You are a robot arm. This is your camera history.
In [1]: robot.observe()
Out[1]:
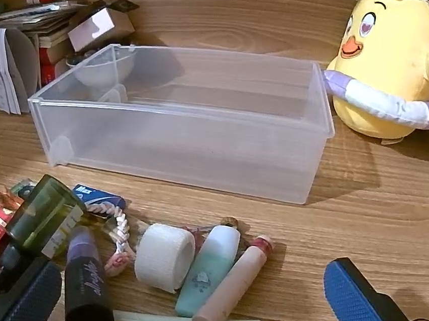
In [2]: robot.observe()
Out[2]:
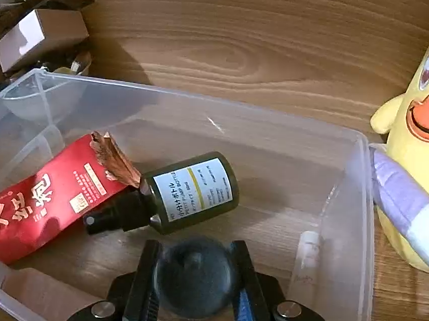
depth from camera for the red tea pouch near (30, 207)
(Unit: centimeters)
about 20.0 cm
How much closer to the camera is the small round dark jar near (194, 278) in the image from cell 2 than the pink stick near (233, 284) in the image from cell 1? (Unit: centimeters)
8.5 cm
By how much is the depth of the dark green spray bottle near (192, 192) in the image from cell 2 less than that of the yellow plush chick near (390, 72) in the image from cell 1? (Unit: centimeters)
6.5 cm
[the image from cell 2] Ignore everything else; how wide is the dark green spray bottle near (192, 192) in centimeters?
about 3.8 cm
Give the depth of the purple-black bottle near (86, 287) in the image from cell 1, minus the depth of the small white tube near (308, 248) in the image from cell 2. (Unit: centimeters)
-3.1 cm
